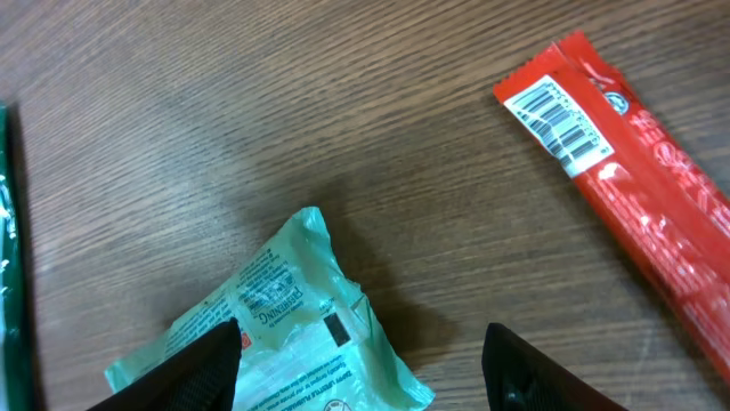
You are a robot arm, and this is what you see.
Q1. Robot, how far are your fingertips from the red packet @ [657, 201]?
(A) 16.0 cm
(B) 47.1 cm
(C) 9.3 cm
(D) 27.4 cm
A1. C

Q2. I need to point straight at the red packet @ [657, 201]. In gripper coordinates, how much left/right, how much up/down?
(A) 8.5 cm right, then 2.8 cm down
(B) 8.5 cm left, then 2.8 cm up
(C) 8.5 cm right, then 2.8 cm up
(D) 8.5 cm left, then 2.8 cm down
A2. C

